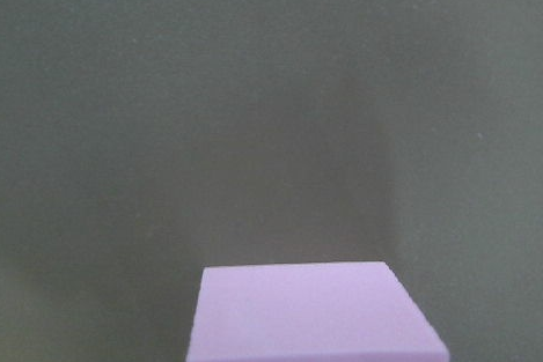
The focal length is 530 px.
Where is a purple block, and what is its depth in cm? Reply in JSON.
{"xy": [332, 331], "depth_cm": 12.3}
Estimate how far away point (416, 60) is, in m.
0.183
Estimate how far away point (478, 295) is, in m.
0.192
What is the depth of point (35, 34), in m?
0.176
